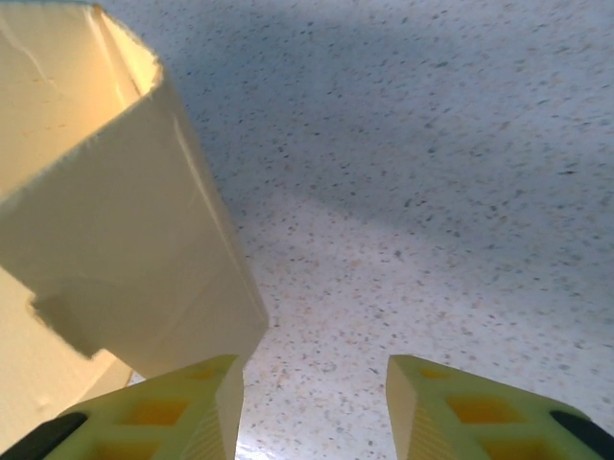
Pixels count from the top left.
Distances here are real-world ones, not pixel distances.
* **Euclidean distance the point at (487, 227) to the point at (245, 36):** 9.5 in.
* **depth at the point at (487, 227):** 8.3 in.
* **the point at (499, 319) depth value:** 7.8 in.
* **camera range to the point at (582, 391):** 7.0 in.
* **the point at (460, 173) observed depth:** 8.8 in.
* **viewer distance to the point at (245, 36):** 12.1 in.
* **the point at (258, 367) distance to camera:** 9.2 in.
